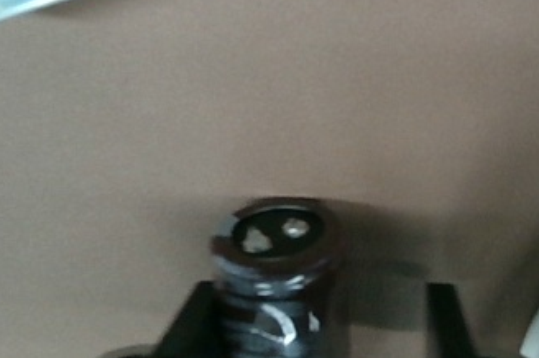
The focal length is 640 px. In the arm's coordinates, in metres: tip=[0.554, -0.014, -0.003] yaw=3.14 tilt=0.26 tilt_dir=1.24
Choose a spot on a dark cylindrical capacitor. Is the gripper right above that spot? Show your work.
Dark cylindrical capacitor: pixel (281, 353)
Spot straight below the gripper: (323, 338)
Gap right in the picture ≈ -0.005 m
Gap up in the picture ≈ 0.017 m (as if seen from straight overhead; perspective puts the point's pixel below the landing spot)
Picture right, in the arm's axes = (cos(yaw), sin(yaw)) = (cos(3.14), sin(3.14)) = (-1.000, 0.002)
Picture up, in the arm's axes = (-sin(yaw), cos(yaw)) = (-0.002, -1.000)
Move = gap right × picture right + gap up × picture up = -0.005 × (-1.000, 0.002) + 0.017 × (-0.002, -1.000) = (0.005, -0.017) m
Target = tip + move = (0.554, -0.014) + (0.005, -0.017) = (0.559, -0.031) m
Length of the move = √(0.005² + (-0.017)²) = 0.018 m
Lined up (within 0.02 m)? 0.018 < 0.02, so yes
